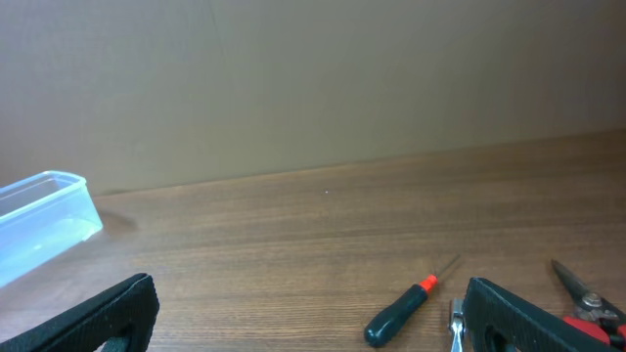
my fingertips and the black-handled screwdriver located at (389, 319), less than 100 millimeters apart? (yes/no)
no
